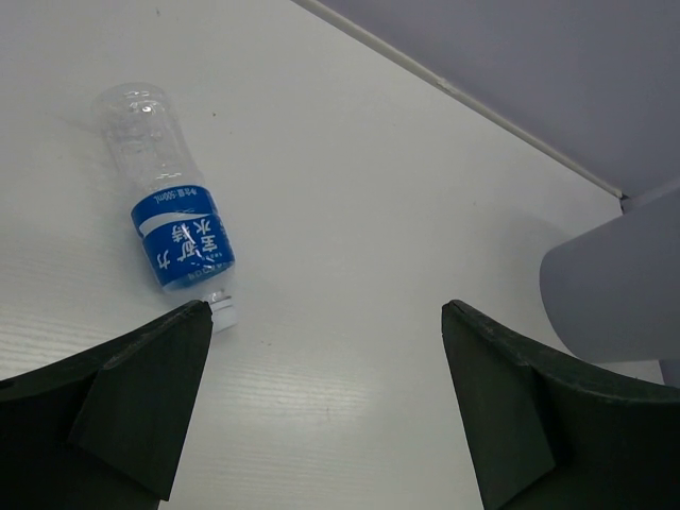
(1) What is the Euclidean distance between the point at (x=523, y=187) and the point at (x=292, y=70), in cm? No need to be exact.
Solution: Looks like 42 cm.
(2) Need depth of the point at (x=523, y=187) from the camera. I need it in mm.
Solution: Roughly 690 mm from the viewpoint.
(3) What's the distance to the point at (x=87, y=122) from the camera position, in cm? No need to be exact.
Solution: Looks like 35 cm.
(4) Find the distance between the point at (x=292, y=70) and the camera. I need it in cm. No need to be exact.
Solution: 50 cm or so.
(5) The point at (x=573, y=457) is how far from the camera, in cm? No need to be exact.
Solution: Looks like 7 cm.
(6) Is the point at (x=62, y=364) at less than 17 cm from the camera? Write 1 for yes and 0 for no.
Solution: 1
